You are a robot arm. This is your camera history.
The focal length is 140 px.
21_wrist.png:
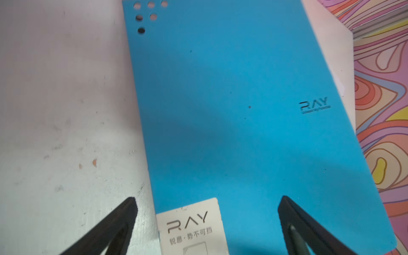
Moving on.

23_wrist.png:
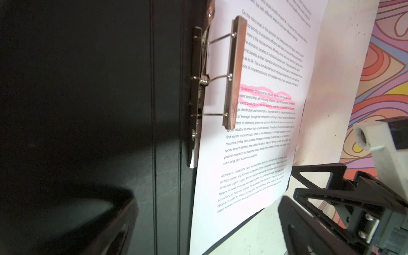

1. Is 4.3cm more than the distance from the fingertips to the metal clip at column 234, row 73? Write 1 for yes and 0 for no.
0
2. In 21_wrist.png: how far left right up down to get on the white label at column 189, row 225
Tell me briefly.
Move 1.3cm left and 5.4cm down.
